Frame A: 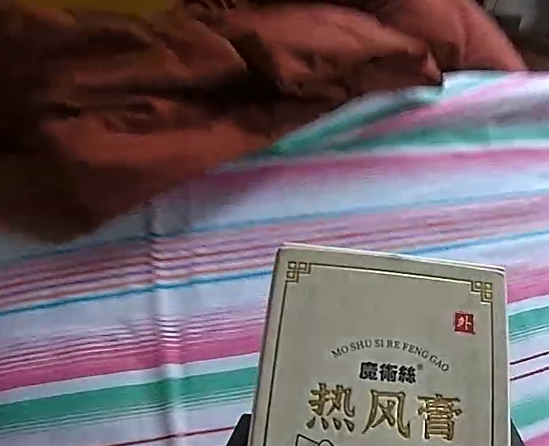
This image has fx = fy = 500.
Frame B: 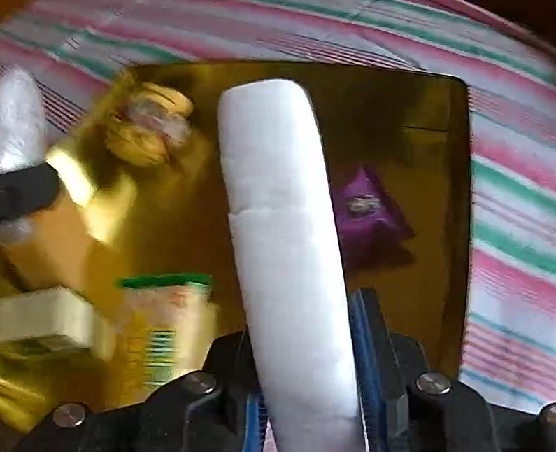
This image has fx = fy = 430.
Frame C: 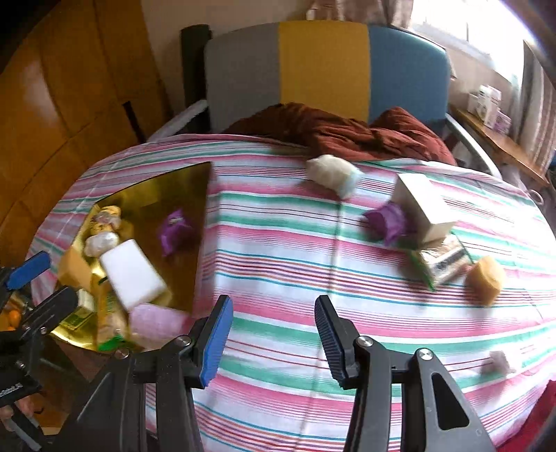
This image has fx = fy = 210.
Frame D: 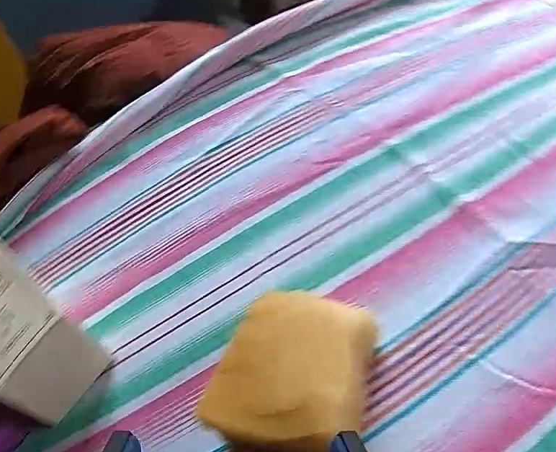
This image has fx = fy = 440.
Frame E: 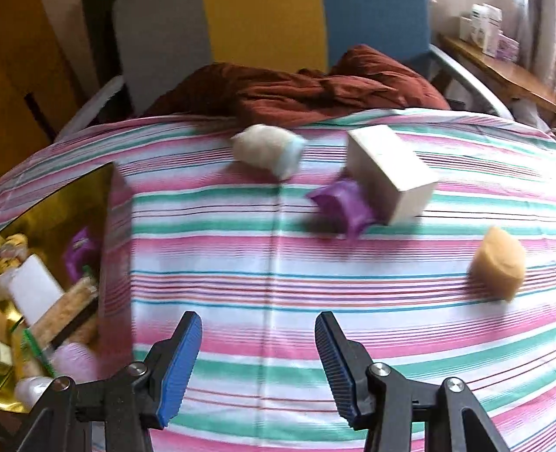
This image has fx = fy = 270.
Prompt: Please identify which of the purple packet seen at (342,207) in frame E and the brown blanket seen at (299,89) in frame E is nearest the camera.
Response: The purple packet

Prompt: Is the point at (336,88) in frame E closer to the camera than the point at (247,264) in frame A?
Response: No

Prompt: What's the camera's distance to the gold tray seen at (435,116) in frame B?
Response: 10.8 inches

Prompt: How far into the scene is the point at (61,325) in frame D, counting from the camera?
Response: 7.1 inches

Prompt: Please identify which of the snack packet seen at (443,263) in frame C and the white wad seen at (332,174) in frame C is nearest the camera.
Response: The snack packet

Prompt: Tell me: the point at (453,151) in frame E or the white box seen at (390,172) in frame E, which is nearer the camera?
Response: The white box seen at (390,172) in frame E

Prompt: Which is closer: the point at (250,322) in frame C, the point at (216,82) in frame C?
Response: The point at (250,322) in frame C

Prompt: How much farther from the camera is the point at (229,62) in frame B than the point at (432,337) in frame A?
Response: 8.1 inches

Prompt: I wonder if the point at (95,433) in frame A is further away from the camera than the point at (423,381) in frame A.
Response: Yes

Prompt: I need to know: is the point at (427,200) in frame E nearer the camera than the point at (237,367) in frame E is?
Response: No

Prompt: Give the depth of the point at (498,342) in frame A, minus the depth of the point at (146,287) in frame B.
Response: -5.5 inches

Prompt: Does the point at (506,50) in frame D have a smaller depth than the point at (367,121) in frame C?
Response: Yes

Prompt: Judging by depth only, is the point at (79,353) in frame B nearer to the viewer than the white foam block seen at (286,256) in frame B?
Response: No

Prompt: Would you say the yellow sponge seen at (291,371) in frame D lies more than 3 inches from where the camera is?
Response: Yes

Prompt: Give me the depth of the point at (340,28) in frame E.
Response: 26.5 inches

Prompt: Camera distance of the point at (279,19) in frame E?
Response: 26.3 inches

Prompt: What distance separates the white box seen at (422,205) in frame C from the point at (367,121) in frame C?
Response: 28.5 inches

